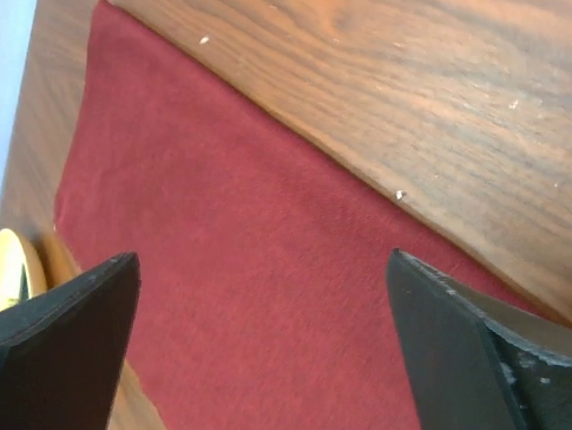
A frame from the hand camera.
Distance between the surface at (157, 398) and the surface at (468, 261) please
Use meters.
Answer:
0.274 m.
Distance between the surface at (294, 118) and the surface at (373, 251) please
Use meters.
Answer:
0.090 m.
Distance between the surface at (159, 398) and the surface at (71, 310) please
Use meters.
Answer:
0.297 m.
